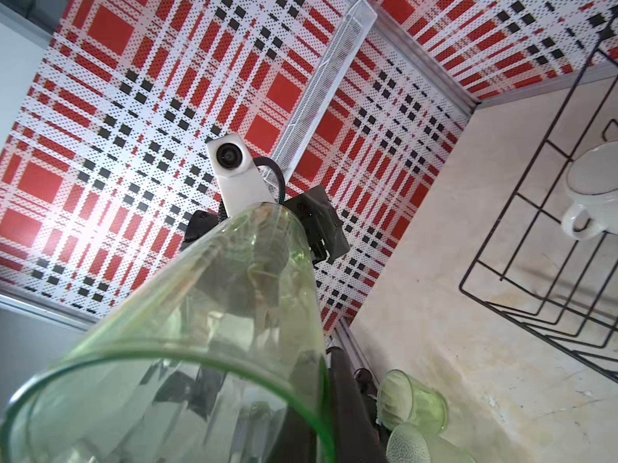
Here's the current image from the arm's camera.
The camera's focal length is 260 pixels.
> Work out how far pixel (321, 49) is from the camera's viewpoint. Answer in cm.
I'd estimate 67.2 centimetres.
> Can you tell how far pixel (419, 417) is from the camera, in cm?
Around 40.3 centimetres.
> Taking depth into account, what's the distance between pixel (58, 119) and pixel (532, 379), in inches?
Looks like 39.5 inches.
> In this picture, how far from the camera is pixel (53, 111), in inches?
23.7 inches.
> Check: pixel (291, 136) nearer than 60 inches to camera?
yes
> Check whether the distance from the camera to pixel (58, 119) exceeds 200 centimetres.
no
